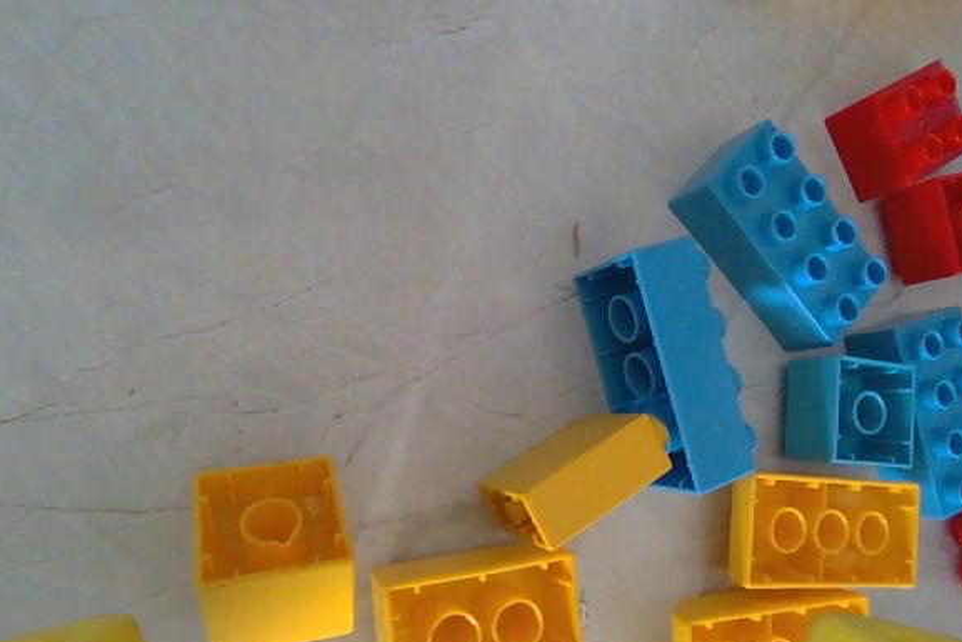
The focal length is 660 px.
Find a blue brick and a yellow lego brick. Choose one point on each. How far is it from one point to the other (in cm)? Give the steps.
Blue brick: pixel (754, 207), depth ≈ 18.7 cm
Yellow lego brick: pixel (475, 626), depth ≈ 15.4 cm
Gap in the image plane ≈ 13.5 cm
Depth gap = 18.7 - 15.4 = 3.3 cm
Total distance = sqrt(gap in the image plane^2 + depth gap^2) = sqrt(13.5^2 + 3.3^2) = 13.9 cm
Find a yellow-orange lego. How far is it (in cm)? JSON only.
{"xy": [736, 641], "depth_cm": 18.0}
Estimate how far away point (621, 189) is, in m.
0.195
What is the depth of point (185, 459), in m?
0.155
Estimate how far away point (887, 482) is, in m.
0.193
